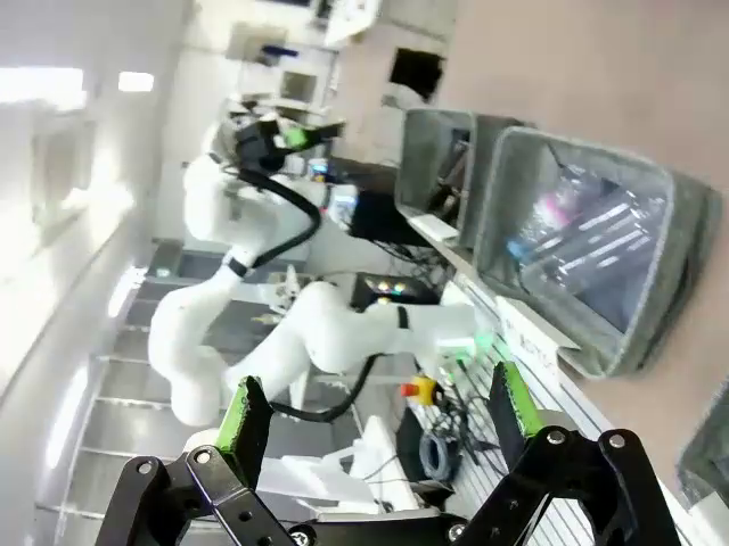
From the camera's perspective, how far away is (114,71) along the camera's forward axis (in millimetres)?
2660

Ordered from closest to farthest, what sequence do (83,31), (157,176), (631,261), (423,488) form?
(631,261)
(423,488)
(83,31)
(157,176)

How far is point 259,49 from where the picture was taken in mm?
4707

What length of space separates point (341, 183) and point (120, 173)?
268.0 centimetres

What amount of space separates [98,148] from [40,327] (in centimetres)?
151.3

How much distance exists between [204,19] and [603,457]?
18.969 ft

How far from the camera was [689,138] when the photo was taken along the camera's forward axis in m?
0.331

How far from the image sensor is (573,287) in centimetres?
49.2

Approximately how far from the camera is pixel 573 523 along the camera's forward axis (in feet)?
1.887

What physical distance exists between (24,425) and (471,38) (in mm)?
2782

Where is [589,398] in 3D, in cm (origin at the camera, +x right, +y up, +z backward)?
(27.8, -14.6, -45.0)

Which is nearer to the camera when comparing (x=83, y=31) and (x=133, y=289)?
(x=83, y=31)

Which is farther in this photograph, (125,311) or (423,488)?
(125,311)

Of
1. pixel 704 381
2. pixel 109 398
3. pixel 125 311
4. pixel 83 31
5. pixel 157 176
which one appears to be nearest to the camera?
pixel 704 381

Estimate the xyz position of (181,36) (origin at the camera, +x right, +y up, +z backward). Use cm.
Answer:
(-232.1, 309.5, -428.6)

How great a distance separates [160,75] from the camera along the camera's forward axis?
394.8 cm

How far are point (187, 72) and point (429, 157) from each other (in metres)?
5.016

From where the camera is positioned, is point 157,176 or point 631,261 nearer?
point 631,261

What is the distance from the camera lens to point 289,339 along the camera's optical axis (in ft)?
2.752

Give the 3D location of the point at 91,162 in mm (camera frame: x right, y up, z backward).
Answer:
(-2102, 916, -2634)

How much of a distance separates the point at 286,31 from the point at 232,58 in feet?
2.570

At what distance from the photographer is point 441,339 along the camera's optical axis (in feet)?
2.948

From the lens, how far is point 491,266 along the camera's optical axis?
584 millimetres
